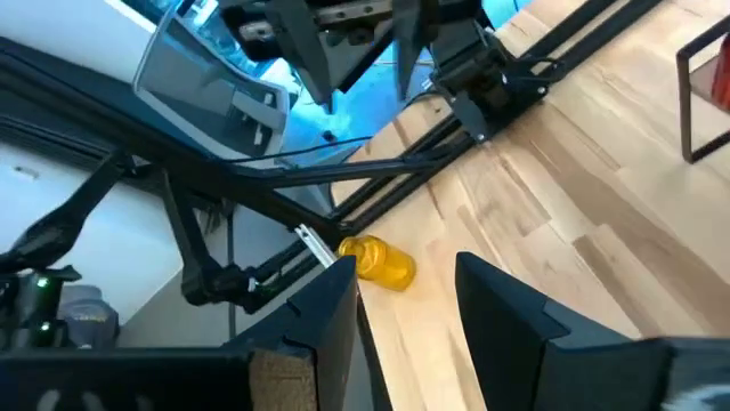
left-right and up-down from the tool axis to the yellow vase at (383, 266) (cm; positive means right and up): 0.6, -21.0
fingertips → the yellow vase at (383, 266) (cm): 42.3
